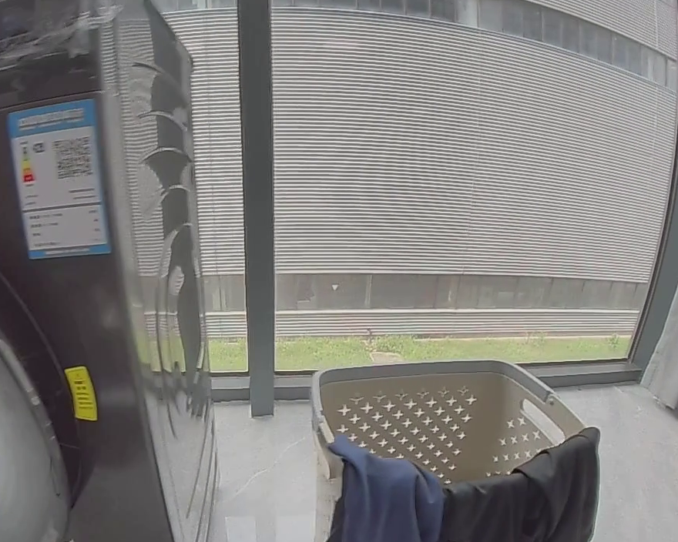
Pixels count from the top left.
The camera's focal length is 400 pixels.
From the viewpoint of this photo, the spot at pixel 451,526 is 41.0 cm away.
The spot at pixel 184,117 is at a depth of 51.8 cm.
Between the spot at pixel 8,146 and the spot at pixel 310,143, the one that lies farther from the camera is the spot at pixel 310,143.
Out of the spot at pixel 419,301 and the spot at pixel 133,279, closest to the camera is the spot at pixel 133,279.
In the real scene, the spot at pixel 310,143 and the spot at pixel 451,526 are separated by 91.2 cm, point to point.
